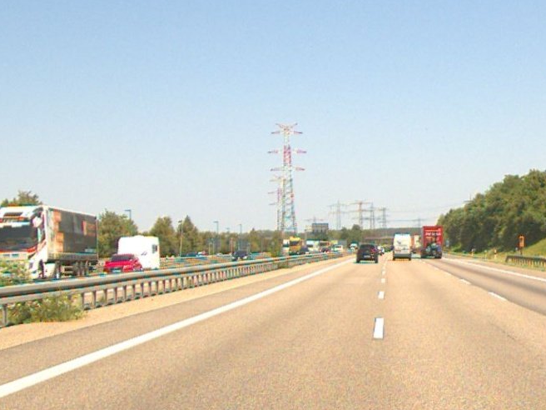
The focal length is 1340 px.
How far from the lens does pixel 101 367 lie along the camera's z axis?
16672 mm

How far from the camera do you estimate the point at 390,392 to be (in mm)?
13991

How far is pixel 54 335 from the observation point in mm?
22716

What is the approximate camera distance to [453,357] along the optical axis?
1831 centimetres

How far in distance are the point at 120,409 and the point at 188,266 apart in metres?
35.1

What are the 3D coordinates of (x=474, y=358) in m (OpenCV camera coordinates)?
(2.70, 1.97, 17.86)

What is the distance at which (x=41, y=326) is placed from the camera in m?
25.5

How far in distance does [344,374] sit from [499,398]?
281cm

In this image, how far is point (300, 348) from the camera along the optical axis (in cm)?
1949

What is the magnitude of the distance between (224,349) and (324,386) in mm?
5066

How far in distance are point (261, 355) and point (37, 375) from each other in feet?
12.8

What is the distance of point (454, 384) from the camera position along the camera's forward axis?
47.9 ft

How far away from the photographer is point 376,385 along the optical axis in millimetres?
14568

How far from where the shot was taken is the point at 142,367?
16.8 metres

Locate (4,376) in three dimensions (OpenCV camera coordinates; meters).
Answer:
(-3.01, 1.85, 15.68)

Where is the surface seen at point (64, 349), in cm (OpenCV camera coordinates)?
(-291, 196, 1952)
